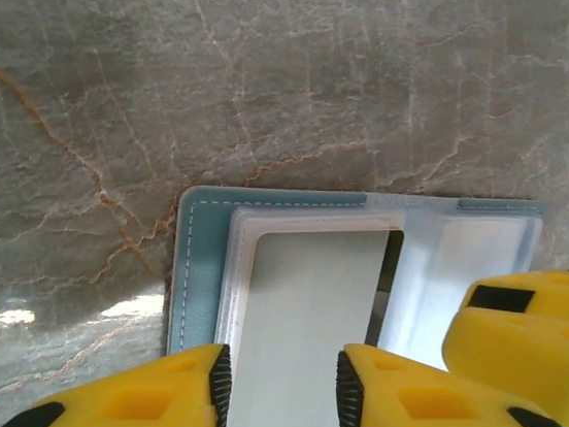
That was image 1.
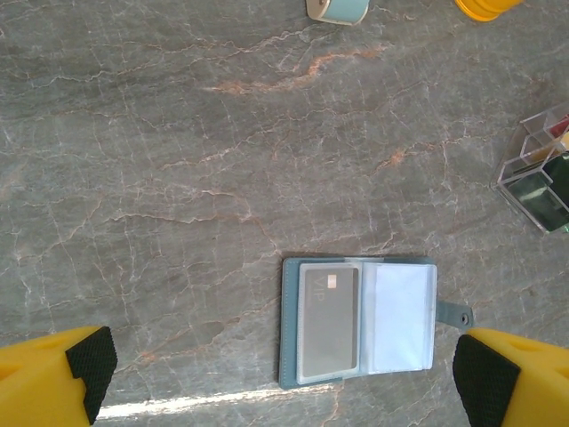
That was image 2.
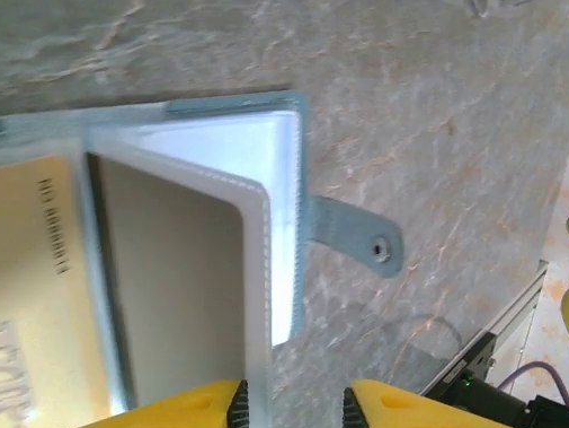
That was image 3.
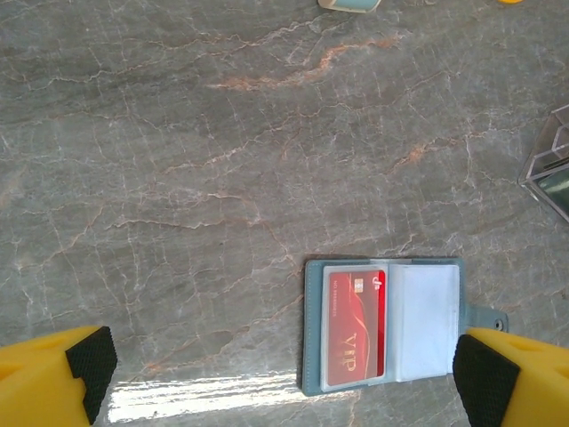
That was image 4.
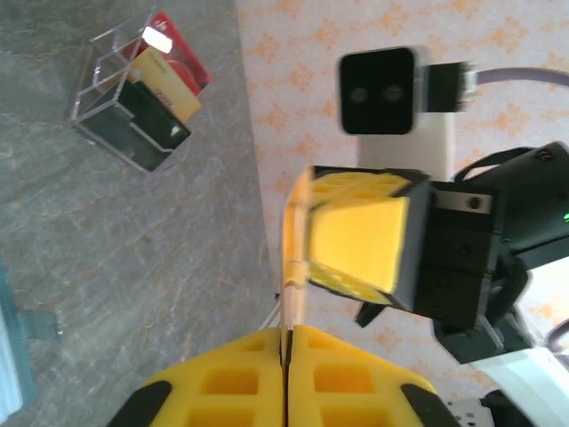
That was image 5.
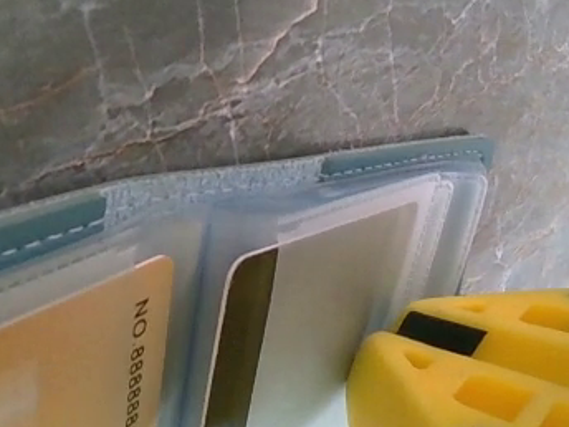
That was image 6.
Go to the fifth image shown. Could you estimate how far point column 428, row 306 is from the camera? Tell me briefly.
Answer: Roughly 6.3 inches from the viewpoint.
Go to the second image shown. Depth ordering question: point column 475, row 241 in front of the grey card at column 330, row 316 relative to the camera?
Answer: No.
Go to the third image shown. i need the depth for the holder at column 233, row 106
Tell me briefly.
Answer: About 5.8 inches from the camera.
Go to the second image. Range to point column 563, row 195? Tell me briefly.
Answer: The camera is 14.2 inches from point column 563, row 195.
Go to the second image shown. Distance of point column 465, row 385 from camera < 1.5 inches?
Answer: No.
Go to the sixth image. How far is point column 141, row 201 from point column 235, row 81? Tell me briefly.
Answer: About 0.8 inches, straight-line.
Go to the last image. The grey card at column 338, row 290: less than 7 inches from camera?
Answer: Yes.
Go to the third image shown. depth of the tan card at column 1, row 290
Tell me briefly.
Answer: 4.0 inches, roughly.
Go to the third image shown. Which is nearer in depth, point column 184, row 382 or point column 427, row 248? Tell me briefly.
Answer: Should be point column 184, row 382.
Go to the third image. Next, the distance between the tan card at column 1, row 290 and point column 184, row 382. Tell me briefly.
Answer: Looks like 1.9 inches.
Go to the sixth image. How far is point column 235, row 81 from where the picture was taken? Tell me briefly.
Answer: Approximately 3.5 inches.
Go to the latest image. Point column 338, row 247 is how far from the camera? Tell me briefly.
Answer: It's roughly 4.3 inches from the lens.
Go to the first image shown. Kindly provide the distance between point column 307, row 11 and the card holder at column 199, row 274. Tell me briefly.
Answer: Approximately 2.9 inches.
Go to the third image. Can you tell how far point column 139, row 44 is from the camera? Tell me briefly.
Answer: About 4.7 inches.
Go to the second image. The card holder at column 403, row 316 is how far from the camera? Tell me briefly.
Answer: The camera is 12.4 inches from the card holder at column 403, row 316.
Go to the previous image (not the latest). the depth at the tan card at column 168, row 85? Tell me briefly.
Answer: That's 13.4 inches.
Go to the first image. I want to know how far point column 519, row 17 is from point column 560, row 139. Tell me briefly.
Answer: Around 2.4 inches.
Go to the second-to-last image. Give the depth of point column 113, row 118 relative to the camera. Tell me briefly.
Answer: Roughly 11.6 inches from the viewpoint.
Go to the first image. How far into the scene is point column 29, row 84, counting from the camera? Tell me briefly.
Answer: About 3.2 inches from the camera.
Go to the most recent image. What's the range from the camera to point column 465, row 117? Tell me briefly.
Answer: It's roughly 5.6 inches from the lens.
